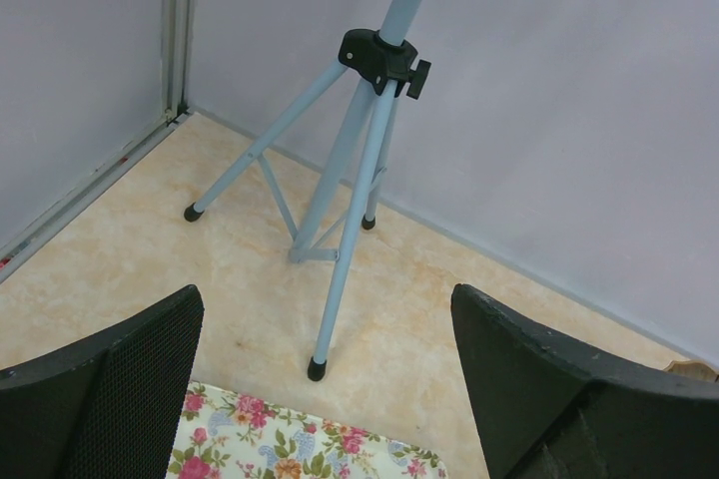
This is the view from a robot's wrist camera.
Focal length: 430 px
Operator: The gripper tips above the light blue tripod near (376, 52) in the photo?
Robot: No.
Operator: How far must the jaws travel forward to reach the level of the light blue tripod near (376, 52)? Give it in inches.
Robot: I'd say 8.9 in.
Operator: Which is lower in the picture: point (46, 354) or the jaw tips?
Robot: In the picture, point (46, 354) appears lower than the jaw tips.
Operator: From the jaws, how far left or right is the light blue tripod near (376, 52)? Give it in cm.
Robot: Roughly 3.6 cm to the right for the light blue tripod near (376, 52).
